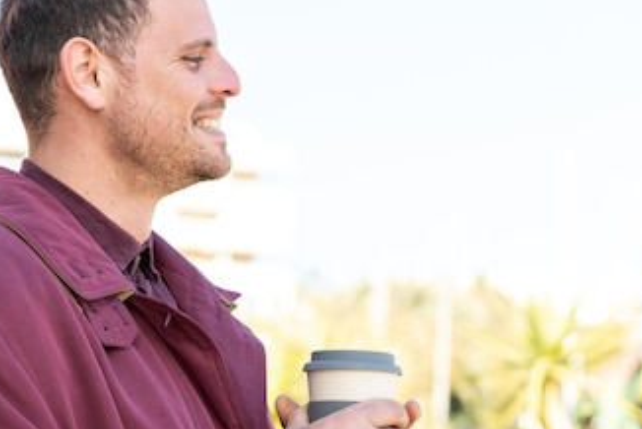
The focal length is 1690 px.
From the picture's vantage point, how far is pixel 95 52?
2184 millimetres

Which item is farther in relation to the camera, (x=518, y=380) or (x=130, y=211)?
(x=518, y=380)

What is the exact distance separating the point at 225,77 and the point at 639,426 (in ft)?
48.2

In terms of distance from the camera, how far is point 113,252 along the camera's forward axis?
2219mm

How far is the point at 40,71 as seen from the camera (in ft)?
7.29

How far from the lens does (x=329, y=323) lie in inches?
548

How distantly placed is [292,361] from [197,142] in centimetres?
1107

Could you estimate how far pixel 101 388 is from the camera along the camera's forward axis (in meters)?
1.96

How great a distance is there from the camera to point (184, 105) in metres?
2.21

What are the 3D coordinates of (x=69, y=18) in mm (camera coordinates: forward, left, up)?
(2204, 328, 256)

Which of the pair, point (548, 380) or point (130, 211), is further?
point (548, 380)

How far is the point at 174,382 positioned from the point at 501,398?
40.5 feet

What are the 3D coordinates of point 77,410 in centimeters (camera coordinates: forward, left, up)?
(195, 28, -23)

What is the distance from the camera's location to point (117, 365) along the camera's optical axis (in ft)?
6.71

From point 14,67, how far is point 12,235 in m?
0.33

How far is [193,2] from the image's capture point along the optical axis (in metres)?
2.26

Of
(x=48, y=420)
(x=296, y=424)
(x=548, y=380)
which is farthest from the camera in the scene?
(x=548, y=380)

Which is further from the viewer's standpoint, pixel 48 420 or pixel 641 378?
pixel 641 378

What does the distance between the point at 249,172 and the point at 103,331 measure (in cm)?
2983

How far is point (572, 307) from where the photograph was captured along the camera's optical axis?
1439 centimetres

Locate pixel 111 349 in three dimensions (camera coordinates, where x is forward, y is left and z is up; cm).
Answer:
(205, 26, -16)

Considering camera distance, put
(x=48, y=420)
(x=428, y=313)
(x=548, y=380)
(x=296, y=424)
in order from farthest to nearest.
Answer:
1. (x=428, y=313)
2. (x=548, y=380)
3. (x=296, y=424)
4. (x=48, y=420)

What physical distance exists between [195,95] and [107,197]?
0.18 metres
